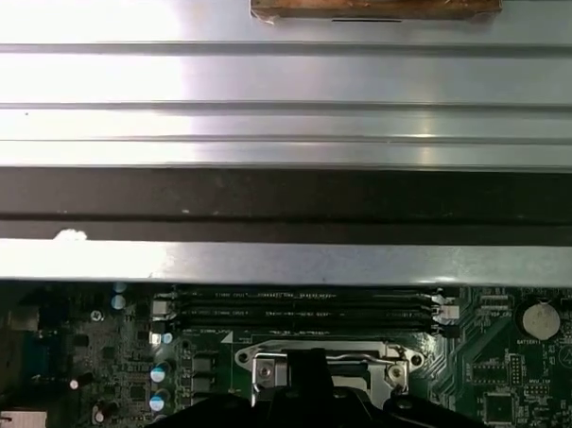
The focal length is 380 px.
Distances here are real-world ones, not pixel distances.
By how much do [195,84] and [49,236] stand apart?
0.204 metres

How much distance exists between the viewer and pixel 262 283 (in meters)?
0.060

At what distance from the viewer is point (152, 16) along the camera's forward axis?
24.5cm

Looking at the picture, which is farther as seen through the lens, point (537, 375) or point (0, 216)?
point (537, 375)

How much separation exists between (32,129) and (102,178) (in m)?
0.237

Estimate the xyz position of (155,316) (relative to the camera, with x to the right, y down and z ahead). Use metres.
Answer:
(-0.067, 0.053, 0.192)

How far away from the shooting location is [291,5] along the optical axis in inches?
9.22

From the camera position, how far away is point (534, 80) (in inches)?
9.50

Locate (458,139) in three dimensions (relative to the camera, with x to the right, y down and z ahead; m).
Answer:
(0.111, -0.048, 0.242)

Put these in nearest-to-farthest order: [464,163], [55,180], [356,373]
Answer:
1. [55,180]
2. [356,373]
3. [464,163]

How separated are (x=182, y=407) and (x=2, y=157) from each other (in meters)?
0.198

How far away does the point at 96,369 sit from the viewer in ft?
0.666

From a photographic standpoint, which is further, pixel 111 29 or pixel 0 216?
pixel 111 29

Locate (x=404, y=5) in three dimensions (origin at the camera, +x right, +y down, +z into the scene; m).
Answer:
(0.074, -0.132, 0.237)

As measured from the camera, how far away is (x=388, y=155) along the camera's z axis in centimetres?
24.2

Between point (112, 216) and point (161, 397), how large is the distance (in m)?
0.170

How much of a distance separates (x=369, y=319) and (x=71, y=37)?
0.258 metres

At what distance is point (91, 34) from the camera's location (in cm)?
24.5

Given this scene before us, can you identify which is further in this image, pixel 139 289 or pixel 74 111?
pixel 74 111

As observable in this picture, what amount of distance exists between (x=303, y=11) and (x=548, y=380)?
25.8 cm

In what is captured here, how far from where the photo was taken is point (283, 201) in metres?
0.060

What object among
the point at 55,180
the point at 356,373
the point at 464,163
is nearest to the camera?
the point at 55,180

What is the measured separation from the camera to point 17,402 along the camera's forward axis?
0.179m
